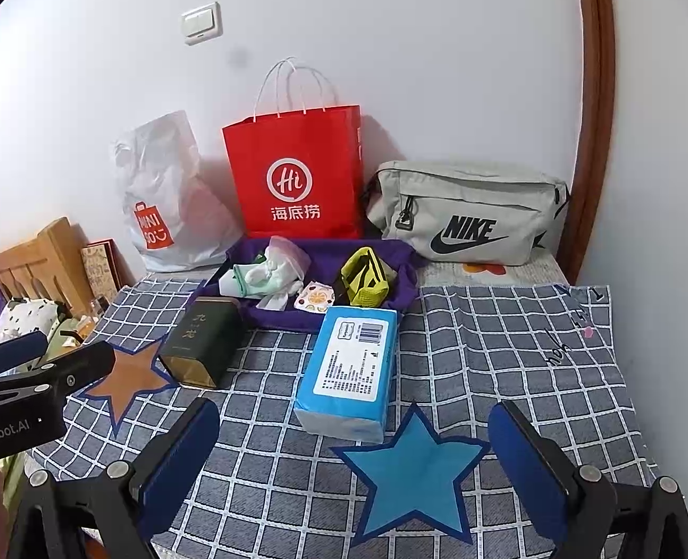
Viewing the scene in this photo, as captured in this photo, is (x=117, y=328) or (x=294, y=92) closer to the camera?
(x=117, y=328)

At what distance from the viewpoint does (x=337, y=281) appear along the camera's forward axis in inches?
20.64

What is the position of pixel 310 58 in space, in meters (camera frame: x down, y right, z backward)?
(-0.437, -0.069, -0.532)

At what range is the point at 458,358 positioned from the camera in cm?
38.7

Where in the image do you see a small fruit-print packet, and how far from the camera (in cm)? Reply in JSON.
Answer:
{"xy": [315, 297], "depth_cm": 50.8}

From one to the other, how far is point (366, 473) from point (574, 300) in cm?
44.0

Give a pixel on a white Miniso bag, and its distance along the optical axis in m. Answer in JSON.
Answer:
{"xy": [163, 198], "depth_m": 0.517}

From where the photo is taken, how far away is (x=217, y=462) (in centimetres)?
30.2

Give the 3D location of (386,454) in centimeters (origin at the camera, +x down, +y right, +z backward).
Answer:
(18.1, 4.3, -30.1)

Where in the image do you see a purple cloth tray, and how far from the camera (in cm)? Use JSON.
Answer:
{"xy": [401, 278], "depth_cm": 49.8}

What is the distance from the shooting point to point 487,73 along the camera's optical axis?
1.640ft

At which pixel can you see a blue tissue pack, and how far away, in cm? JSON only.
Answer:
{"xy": [351, 367], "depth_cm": 33.4}

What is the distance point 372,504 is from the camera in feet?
0.843

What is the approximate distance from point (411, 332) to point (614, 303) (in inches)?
17.93

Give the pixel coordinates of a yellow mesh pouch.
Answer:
[364,278]

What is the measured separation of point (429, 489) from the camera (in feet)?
0.854

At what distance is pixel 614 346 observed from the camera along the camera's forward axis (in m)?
0.477

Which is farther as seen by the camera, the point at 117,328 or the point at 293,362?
the point at 117,328

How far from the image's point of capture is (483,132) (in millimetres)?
571

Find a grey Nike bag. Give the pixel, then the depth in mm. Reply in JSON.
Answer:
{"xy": [470, 214], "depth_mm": 528}

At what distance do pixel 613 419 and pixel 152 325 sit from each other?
73.0cm

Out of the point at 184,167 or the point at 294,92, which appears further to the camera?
the point at 294,92

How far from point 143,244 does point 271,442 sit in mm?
513
